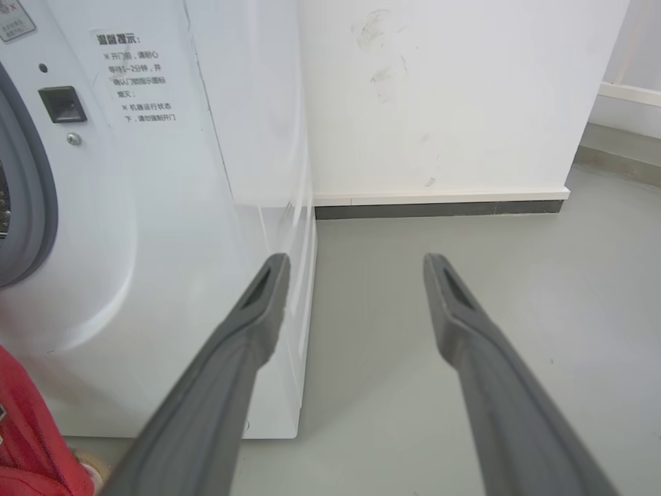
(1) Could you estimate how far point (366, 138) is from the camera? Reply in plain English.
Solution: From where the picture was taken, point (366, 138) is about 830 mm away.
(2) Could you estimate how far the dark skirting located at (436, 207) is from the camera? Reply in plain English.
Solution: From where the picture was taken, the dark skirting located at (436, 207) is about 928 mm away.
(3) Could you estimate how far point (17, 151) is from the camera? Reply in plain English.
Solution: From where the picture was taken, point (17, 151) is about 243 mm away.
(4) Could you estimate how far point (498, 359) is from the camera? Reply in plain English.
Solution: From where the picture was taken, point (498, 359) is about 73 mm away.
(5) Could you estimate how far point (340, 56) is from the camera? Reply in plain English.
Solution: From where the picture was taken, point (340, 56) is about 724 mm away.
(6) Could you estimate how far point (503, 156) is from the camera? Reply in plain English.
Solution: From where the picture was taken, point (503, 156) is about 831 mm away.
